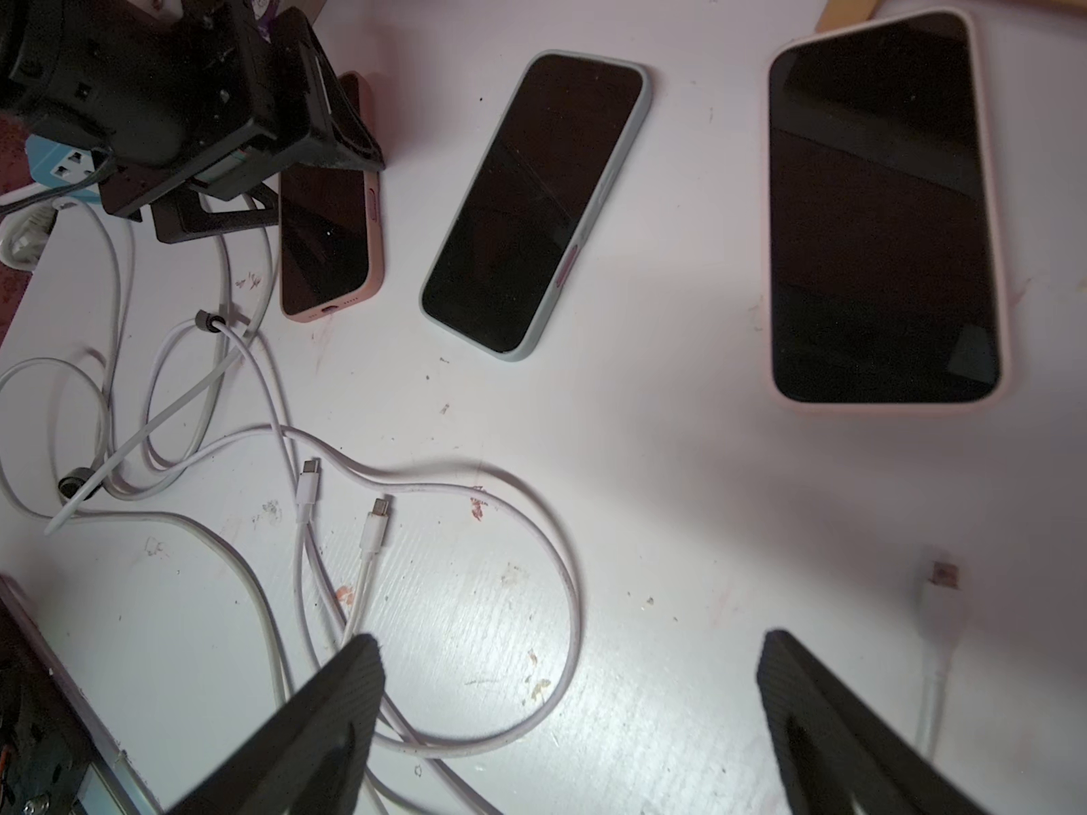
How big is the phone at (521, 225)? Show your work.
Physical size ≈ 15.3 cm
Endpoints: (467, 339), (601, 57)
Size in the image = √((601 - 467)² + (339 - 57)²) = 312 px
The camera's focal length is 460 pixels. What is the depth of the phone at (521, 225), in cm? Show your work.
Depth = focal length × physical size / size in the image = 460 × 15.3 / 312 = 22.6 cm
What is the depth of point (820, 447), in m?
0.178
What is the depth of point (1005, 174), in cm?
17.1
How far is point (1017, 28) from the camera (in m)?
0.178
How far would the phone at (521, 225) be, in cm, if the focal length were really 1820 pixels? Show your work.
Depth = focal length × physical size / size in the image = 1820 × 15.3 / 312 = 89.2 cm
